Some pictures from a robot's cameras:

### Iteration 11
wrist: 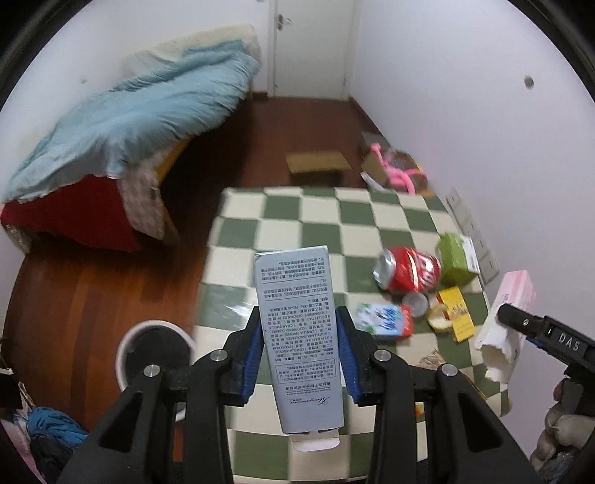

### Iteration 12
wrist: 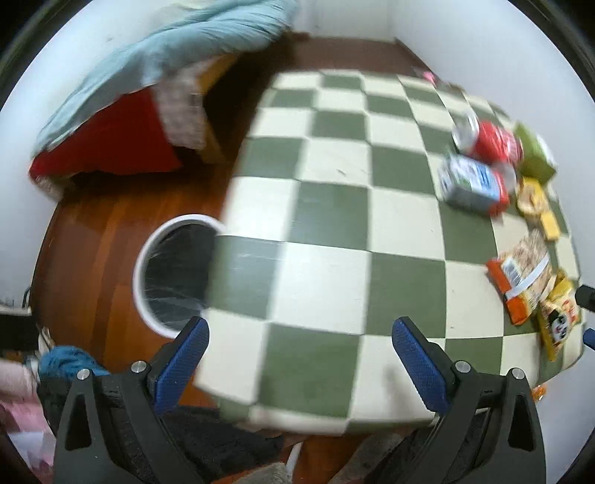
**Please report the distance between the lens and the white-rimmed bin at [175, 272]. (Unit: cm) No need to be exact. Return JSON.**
{"value_cm": 51}

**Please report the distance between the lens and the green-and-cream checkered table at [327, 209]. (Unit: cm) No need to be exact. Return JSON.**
{"value_cm": 23}

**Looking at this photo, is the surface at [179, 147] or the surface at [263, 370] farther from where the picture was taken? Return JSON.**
{"value": "surface at [179, 147]"}

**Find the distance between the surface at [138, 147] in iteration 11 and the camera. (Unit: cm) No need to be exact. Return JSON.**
{"value_cm": 48}

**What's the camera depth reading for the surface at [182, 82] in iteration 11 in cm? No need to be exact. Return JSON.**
{"value_cm": 96}

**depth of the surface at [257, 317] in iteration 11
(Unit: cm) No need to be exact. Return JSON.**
{"value_cm": 10}

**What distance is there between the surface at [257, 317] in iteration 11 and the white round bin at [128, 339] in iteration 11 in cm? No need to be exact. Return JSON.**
{"value_cm": 56}

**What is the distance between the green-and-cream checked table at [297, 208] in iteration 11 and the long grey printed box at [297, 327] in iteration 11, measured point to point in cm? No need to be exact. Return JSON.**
{"value_cm": 39}

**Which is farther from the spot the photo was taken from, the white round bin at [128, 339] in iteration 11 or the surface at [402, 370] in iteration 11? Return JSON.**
{"value": "white round bin at [128, 339] in iteration 11"}

